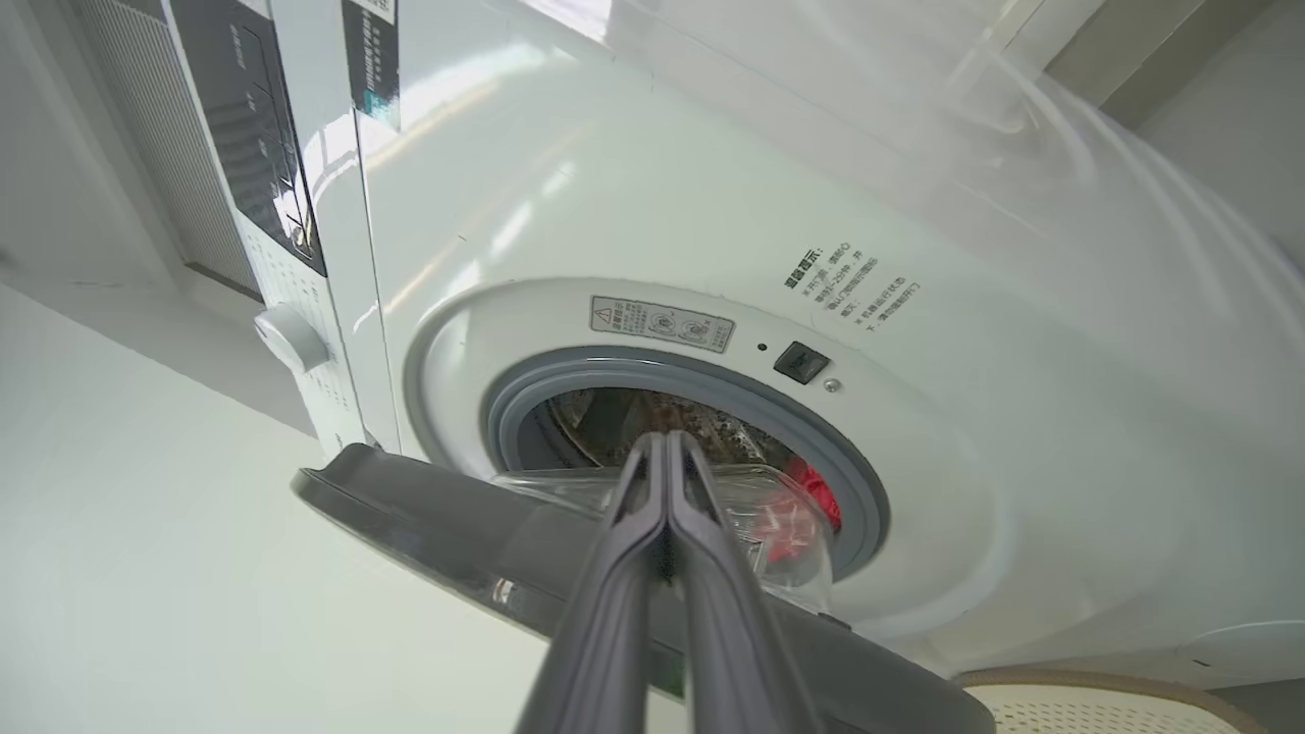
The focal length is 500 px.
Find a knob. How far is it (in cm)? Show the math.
Location: (291, 336)
Edges: (267, 309), (314, 367)
Size in pixels = sqrt((314 - 267)^2 + (367 - 309)^2) = 75 px
Physical size ≈ 5.1 cm
Depth = focal length * physical size / size in pixels = 500 * 5.1 / 75 = 34.0 cm
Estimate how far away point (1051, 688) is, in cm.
35.0
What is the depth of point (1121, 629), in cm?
29.1
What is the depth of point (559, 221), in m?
0.218
